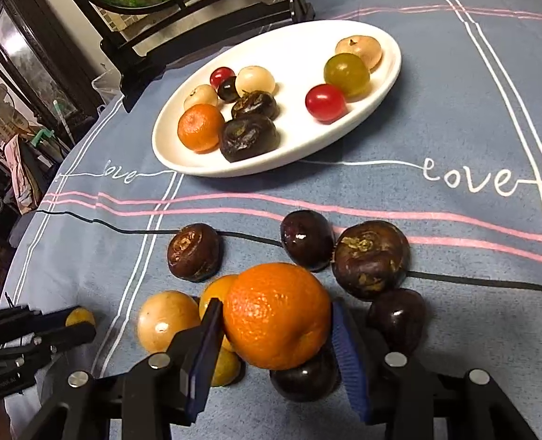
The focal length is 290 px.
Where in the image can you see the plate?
(386, 80)

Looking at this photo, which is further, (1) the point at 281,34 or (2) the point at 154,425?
(1) the point at 281,34

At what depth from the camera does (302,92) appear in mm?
258

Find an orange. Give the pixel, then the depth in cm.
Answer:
[277, 315], 10.5 cm

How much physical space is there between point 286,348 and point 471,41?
0.33 m

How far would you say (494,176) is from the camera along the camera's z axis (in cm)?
14.1

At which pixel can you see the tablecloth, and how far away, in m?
[494, 348], 0.098 m

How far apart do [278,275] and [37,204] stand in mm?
2139

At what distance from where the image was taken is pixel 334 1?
375 millimetres

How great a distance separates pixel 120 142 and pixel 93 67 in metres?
1.41

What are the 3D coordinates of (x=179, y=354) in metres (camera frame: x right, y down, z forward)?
(-0.028, 0.041, 0.079)

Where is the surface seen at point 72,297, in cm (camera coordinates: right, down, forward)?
(-21.0, 7.9, 24.5)

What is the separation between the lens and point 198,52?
1.566ft

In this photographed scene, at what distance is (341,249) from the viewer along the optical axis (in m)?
0.15

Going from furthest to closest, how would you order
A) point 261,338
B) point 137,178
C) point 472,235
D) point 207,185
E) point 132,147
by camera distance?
point 132,147 > point 137,178 > point 207,185 > point 472,235 > point 261,338

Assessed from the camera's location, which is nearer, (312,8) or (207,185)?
(207,185)

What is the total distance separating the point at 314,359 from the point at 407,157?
140 millimetres

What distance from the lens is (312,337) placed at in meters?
0.11

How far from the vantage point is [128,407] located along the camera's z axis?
0.172 feet

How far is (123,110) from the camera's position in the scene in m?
0.47
